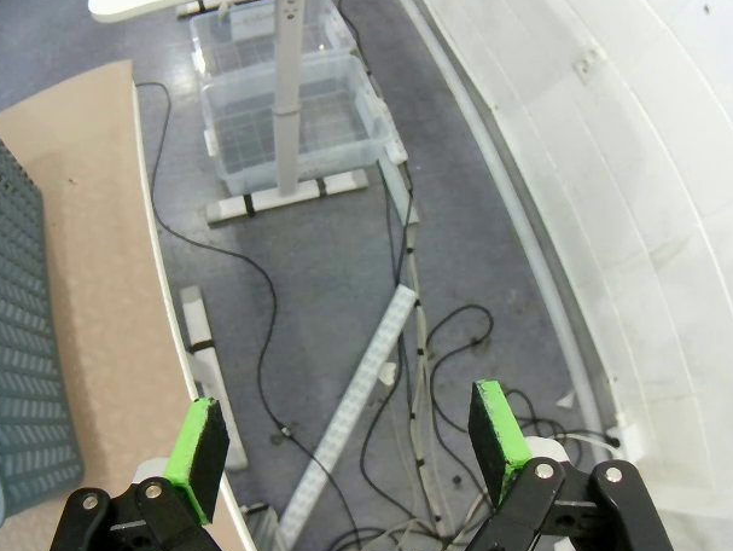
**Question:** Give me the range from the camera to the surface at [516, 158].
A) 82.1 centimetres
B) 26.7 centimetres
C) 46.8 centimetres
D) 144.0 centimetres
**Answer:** D

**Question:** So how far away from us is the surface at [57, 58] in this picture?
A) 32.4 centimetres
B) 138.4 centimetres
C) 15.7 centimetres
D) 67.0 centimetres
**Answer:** B

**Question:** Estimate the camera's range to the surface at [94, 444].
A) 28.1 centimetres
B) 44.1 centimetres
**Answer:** A

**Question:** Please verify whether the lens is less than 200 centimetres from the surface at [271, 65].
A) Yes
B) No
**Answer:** A

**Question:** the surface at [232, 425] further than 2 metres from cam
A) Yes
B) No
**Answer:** B

